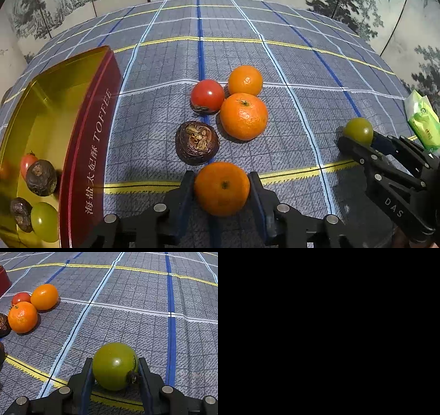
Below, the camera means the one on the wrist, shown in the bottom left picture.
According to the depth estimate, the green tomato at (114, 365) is 9cm from the camera.
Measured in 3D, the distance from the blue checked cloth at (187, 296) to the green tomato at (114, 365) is 16cm.
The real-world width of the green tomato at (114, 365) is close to 3cm.
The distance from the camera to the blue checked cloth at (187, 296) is 19cm.
